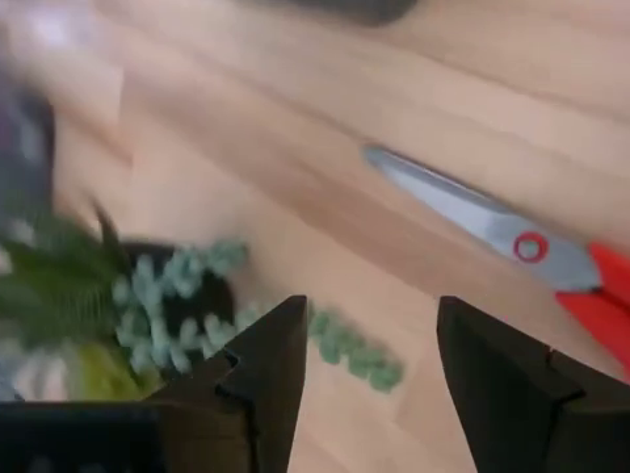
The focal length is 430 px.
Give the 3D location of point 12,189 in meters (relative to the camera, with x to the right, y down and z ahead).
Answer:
(-0.261, -0.040, 0.379)

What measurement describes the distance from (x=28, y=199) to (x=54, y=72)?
11.3 cm

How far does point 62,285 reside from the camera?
0.636 feet

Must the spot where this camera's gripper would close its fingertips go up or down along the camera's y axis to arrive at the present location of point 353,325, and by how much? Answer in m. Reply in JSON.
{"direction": "down", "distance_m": 0.024}

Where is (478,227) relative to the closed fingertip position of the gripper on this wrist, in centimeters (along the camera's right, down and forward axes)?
(4.7, -2.3, 5.4)

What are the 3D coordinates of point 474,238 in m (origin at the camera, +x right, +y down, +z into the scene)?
(0.063, 0.001, 0.166)

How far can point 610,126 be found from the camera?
132mm

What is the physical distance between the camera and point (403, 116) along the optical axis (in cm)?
17.8

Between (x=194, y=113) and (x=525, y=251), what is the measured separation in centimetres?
20.3

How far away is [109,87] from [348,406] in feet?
0.919

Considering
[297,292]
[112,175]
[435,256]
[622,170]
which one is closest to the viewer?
[622,170]

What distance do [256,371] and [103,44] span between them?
33.5 centimetres

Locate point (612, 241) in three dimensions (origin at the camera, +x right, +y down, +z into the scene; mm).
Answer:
(99, 1, 136)

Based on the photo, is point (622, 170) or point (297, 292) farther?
point (297, 292)

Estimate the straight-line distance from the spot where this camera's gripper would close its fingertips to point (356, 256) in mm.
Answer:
95

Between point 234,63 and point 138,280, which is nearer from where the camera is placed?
point 138,280

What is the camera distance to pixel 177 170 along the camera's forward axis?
0.927 feet

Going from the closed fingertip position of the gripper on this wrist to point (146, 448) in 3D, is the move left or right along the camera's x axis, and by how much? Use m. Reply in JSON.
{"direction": "left", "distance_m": 0.030}

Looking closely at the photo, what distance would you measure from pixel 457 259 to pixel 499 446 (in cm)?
10.3

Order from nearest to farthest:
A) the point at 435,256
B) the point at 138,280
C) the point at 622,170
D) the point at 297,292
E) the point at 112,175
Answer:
the point at 622,170
the point at 435,256
the point at 138,280
the point at 297,292
the point at 112,175

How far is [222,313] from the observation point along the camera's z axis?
0.773ft

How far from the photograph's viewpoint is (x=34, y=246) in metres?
0.196

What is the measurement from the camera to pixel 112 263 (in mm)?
207

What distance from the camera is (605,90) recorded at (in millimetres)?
132

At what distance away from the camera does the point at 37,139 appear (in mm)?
377

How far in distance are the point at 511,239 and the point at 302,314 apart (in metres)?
0.097

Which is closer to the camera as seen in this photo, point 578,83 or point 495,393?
point 495,393
